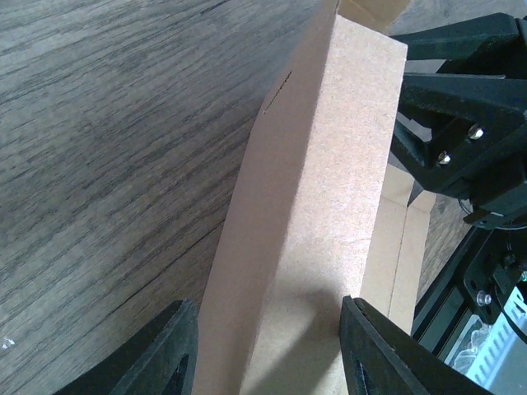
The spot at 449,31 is 0.115 metres above the table.
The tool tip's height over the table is 0.123 metres.
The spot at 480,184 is 0.111 metres above the table.
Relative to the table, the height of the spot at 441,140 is 0.104 metres.
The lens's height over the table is 0.210 metres.
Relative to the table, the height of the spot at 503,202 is 0.122 metres.
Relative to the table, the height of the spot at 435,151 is 0.100 metres.
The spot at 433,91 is 0.121 metres above the table.
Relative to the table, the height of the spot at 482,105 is 0.133 metres.
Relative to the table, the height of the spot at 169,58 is 0.000 metres.
